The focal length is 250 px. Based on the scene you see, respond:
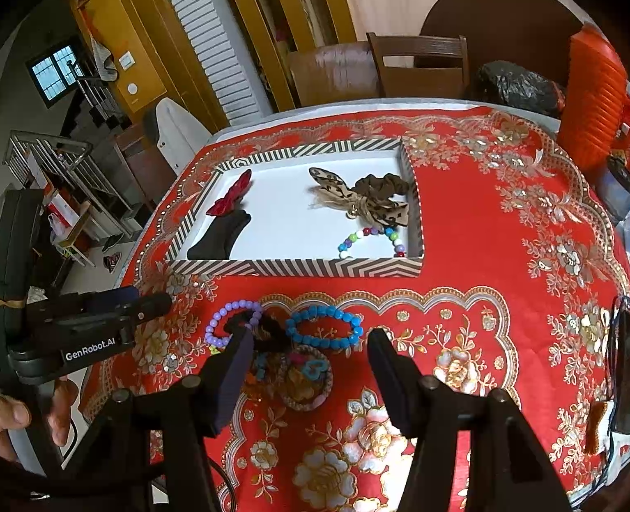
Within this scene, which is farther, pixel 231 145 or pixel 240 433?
pixel 231 145

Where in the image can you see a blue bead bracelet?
(323, 328)

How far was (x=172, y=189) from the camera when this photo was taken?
1.665 feet

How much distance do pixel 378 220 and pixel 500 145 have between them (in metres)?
0.338

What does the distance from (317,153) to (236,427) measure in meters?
0.397

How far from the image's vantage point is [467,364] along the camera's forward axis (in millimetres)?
181

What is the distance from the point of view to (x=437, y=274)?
242mm

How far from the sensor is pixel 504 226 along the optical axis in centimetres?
25.3

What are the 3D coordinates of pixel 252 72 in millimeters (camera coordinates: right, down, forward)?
(-294, -902, 964)

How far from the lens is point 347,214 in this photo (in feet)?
1.048

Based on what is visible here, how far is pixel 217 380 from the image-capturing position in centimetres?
7.6

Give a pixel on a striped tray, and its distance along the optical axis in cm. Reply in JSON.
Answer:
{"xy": [299, 268], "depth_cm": 26.4}

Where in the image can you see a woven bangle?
(307, 381)

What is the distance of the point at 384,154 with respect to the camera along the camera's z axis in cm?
36.9

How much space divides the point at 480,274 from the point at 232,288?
28.8cm

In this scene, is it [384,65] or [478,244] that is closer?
[478,244]

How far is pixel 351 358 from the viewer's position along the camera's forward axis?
21.5 centimetres

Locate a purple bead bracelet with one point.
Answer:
(233,311)

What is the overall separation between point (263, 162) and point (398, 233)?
0.889 ft

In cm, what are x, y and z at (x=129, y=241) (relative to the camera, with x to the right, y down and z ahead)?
(-172.7, -15.6, 188.3)

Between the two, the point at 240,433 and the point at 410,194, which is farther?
the point at 410,194
